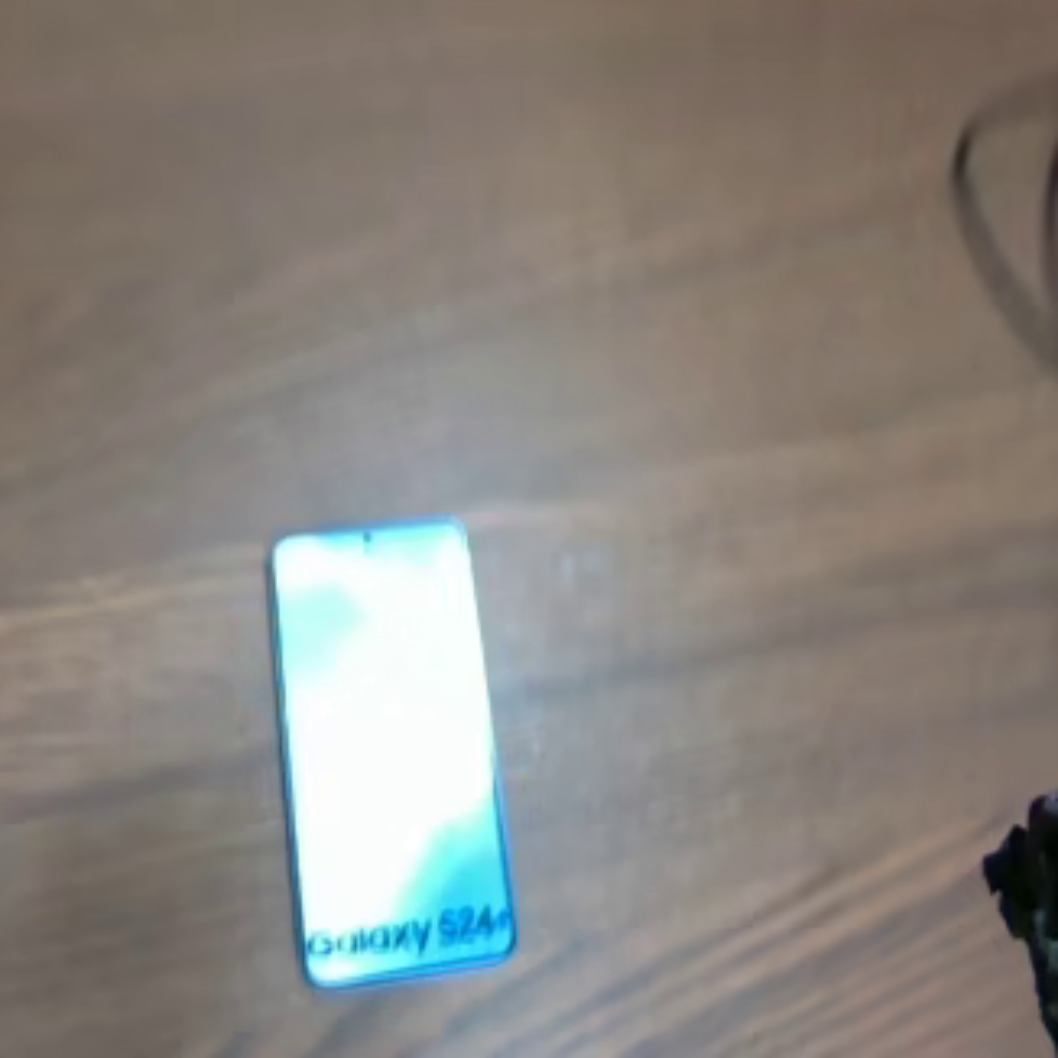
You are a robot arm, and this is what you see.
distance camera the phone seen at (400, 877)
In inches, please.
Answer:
14.8 inches.
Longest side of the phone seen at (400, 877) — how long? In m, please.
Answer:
0.162 metres.
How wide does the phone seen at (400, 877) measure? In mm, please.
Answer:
78 millimetres.
